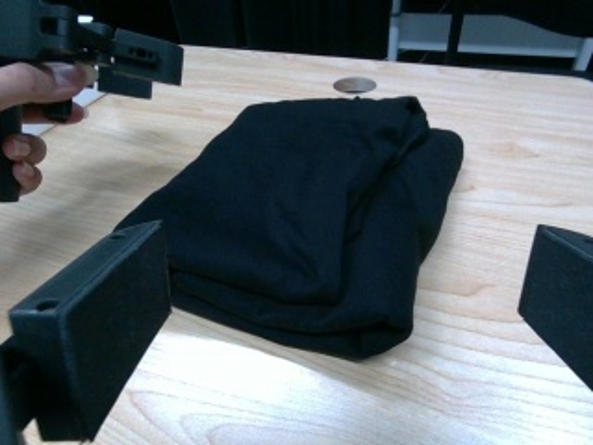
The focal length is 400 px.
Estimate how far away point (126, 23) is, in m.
1.43
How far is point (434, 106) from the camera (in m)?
0.41
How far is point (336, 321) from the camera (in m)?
0.18
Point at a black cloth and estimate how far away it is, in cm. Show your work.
Pixel: (302, 208)
Edge pixels: (181, 171), (430, 245)
Span in pixels = √((430 - 181)² + (245 - 171)²) = 260 px
Real span ≈ 17.0 cm
Distance from the camera = focal length · real span / span in pixels = 400 · 17.0 / 260 = 26.2 cm
